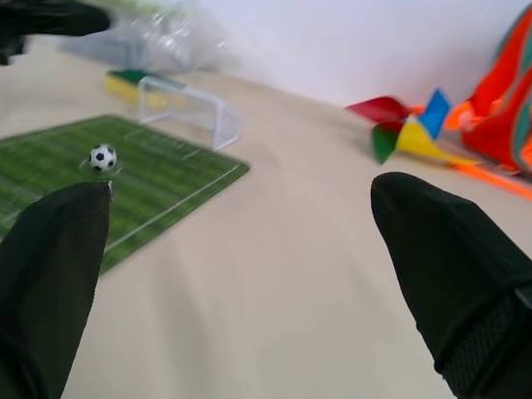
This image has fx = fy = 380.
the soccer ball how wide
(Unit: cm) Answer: 2.4 centimetres
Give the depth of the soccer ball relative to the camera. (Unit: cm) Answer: 33.6 centimetres
